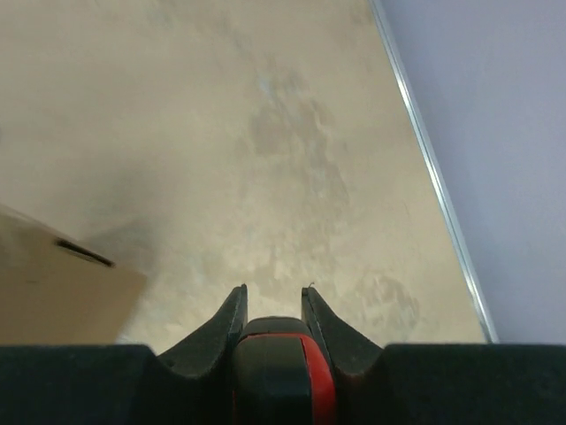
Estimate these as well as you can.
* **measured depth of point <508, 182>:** 15.7 inches
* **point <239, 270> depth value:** 12.9 inches
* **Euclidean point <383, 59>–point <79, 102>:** 12.0 inches
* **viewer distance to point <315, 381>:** 3.0 inches
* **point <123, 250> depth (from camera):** 11.6 inches
